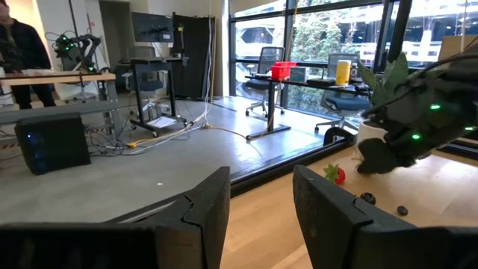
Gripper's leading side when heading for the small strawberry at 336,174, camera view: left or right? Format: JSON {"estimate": "right"}
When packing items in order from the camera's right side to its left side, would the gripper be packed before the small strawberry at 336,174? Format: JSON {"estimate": "no"}
